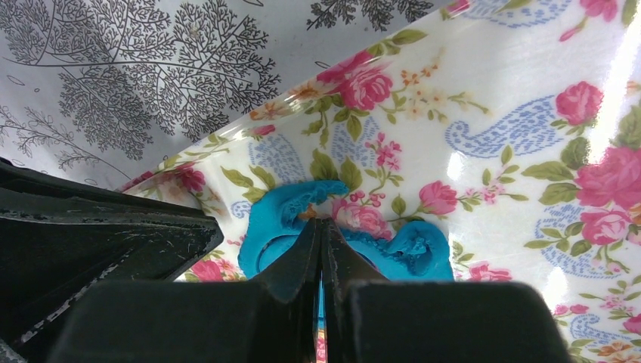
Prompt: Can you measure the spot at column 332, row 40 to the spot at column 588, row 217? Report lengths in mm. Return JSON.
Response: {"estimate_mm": 112}

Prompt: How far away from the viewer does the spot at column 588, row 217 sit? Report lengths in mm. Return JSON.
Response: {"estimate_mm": 119}

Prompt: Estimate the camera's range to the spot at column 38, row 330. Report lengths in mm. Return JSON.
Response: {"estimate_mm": 105}

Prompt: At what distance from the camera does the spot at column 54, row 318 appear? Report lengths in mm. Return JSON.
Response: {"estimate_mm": 108}

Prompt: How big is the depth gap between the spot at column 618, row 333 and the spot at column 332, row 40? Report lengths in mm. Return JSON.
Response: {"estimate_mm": 35}

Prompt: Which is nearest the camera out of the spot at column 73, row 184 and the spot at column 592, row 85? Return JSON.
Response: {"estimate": "spot at column 592, row 85"}

